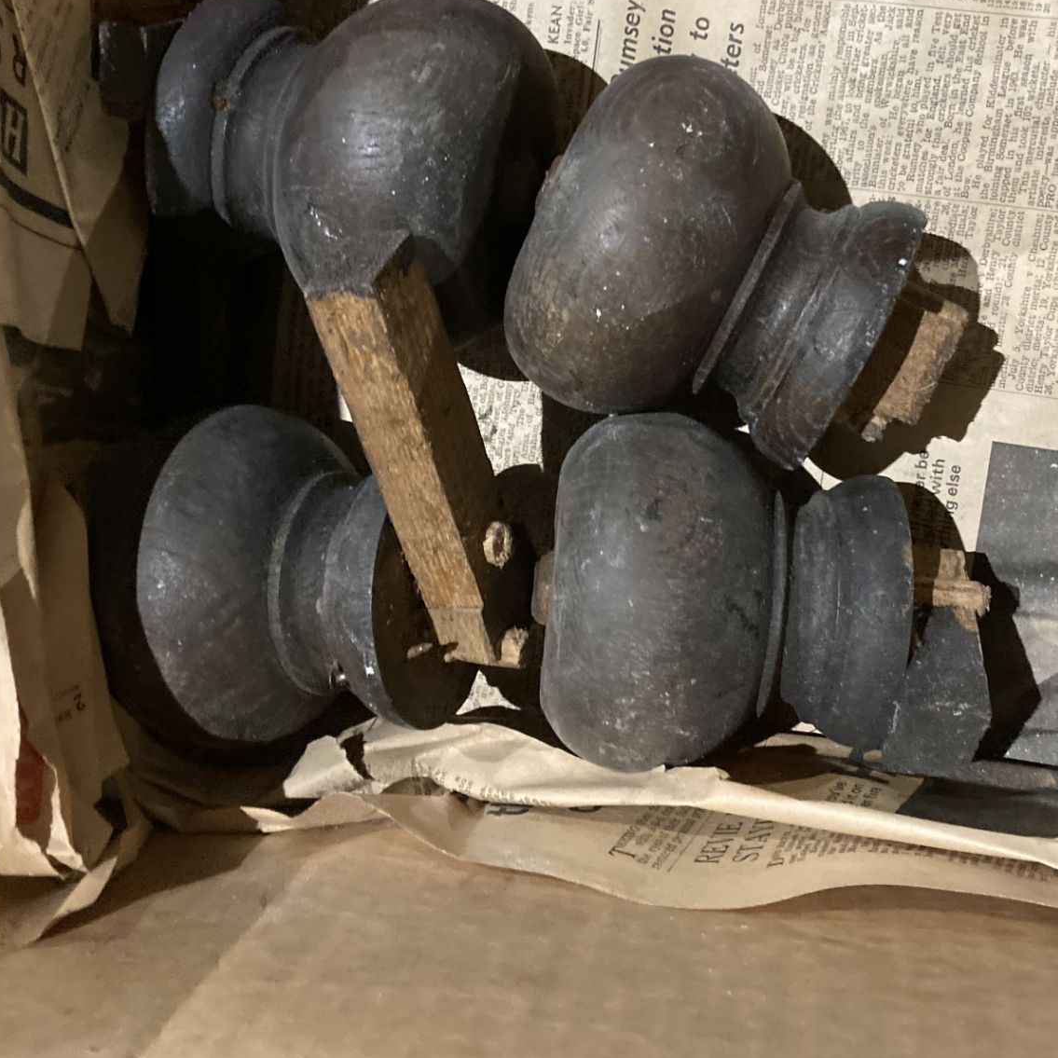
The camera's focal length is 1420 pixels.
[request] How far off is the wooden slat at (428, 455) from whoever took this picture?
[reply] 0.297 metres
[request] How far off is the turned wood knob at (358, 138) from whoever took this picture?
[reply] 0.303 metres
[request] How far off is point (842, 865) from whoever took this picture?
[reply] 0.302 metres
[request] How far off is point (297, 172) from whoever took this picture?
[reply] 0.312 metres
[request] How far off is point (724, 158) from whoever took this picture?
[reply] 0.296 metres
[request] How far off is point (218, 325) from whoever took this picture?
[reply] 0.407 metres
